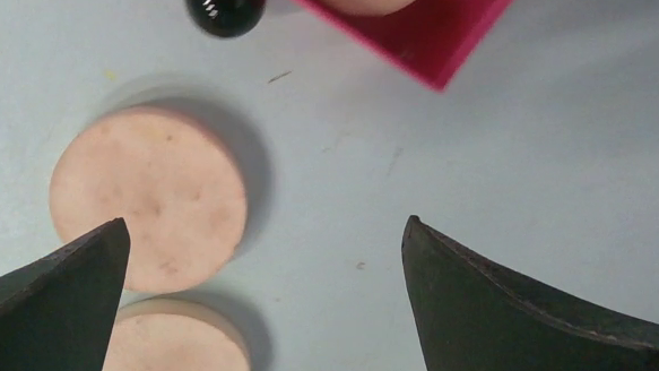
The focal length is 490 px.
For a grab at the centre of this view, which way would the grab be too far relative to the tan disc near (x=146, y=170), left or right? right
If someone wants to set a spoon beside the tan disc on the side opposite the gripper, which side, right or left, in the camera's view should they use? left
